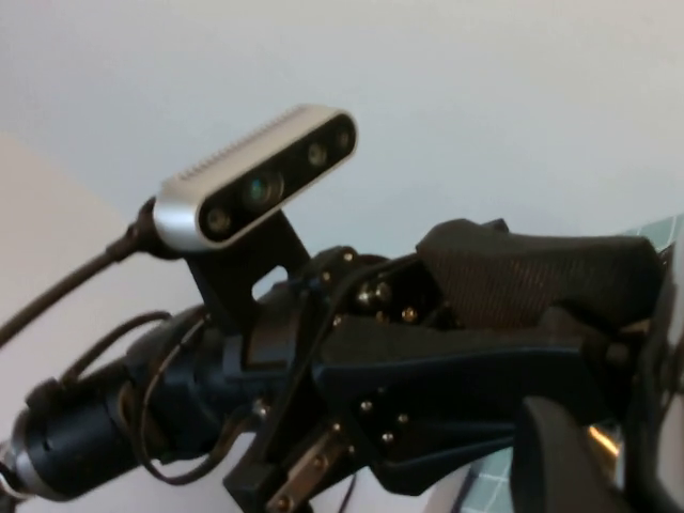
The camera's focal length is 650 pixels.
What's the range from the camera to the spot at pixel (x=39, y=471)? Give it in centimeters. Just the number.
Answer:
31.3
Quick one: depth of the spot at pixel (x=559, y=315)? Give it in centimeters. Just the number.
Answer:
16.5
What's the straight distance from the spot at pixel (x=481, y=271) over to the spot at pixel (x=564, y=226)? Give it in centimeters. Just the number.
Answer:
66.4
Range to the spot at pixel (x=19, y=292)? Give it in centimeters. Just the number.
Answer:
100.0
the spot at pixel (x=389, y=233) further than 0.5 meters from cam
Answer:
Yes
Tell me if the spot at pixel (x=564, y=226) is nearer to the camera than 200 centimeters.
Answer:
Yes
